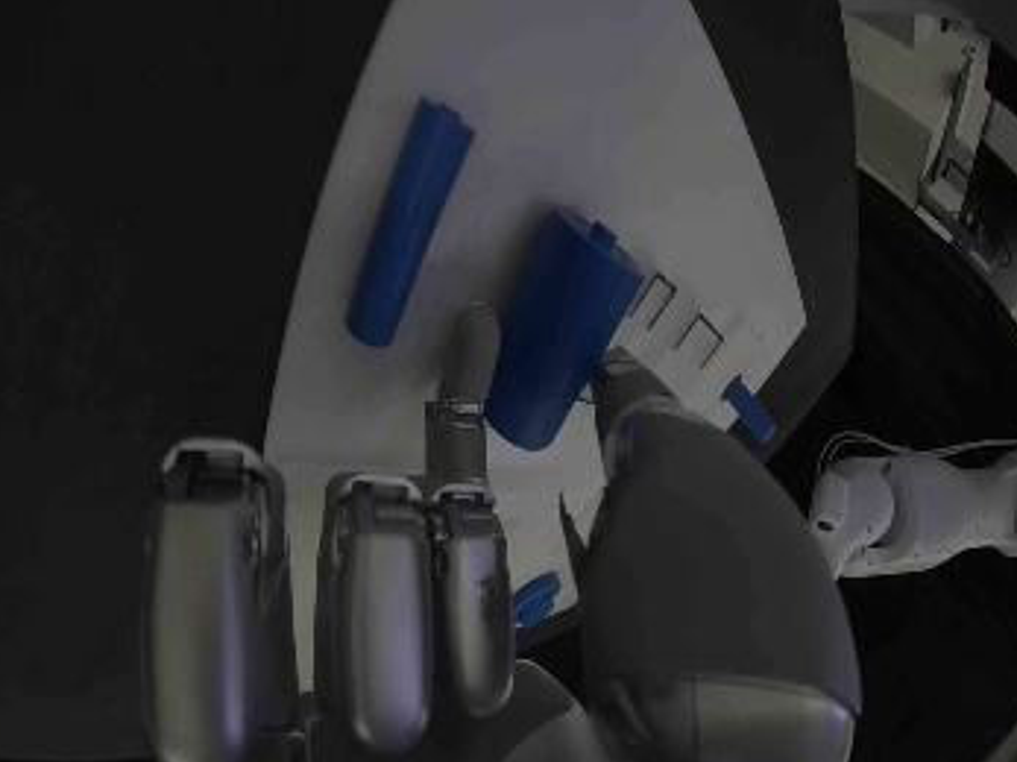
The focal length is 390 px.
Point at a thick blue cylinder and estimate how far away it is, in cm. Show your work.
Pixel: (575, 285)
Endpoints: (507, 310), (599, 355)
Size in pixels = √((599 − 507)² + (355 − 310)²) = 102 px
True size ≈ 3.1 cm
Depth = focal length × true size ÷ size in pixels = 390 × 3.1 ÷ 102 = 11.9 cm
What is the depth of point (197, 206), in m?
0.070
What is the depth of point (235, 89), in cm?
6.1
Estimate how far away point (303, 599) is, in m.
0.169
